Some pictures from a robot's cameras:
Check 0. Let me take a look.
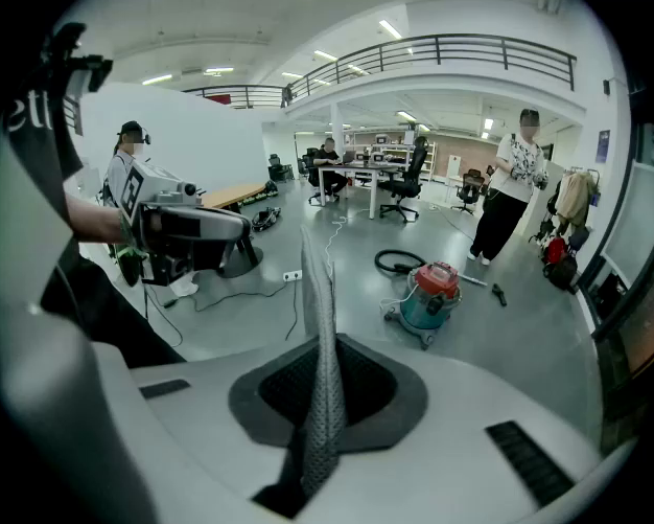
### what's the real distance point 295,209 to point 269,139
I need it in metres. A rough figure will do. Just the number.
4.9

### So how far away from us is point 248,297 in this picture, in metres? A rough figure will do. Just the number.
1.3

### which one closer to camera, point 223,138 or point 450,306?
point 450,306

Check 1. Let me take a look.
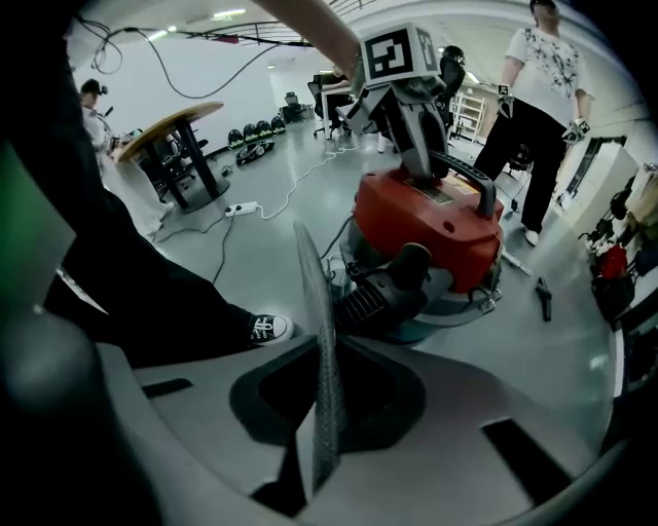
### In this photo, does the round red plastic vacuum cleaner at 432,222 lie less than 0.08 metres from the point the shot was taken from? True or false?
False.

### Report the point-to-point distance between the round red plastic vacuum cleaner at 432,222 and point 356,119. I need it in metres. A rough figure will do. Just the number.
0.2

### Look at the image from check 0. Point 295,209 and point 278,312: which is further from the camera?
point 295,209

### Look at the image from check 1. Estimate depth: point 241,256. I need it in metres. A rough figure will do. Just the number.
0.7

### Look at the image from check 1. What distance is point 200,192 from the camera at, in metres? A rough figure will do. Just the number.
1.3

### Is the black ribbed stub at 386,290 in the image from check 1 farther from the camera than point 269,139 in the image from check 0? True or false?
False.

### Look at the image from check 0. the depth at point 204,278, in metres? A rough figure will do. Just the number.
1.5

